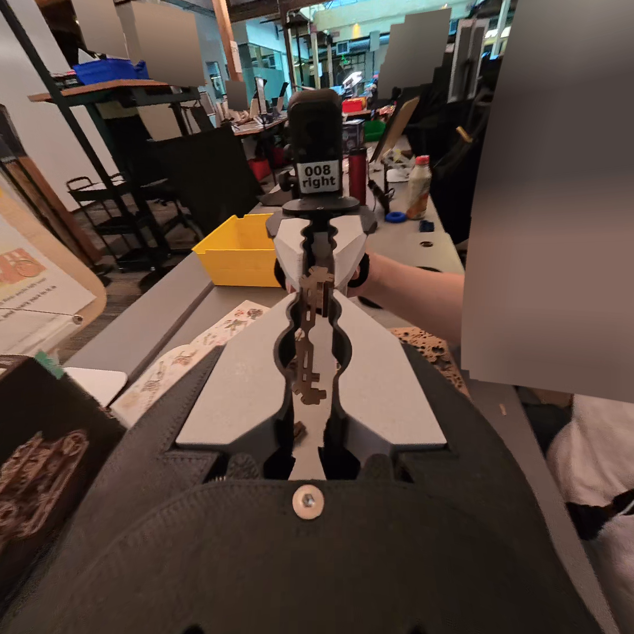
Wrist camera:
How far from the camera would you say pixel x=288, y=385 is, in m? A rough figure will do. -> around 0.08 m
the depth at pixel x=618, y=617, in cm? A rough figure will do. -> around 26 cm
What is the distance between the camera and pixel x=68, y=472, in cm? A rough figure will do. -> around 30 cm
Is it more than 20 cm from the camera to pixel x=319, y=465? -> yes
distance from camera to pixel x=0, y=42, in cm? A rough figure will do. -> around 324 cm
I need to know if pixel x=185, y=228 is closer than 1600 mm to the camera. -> no
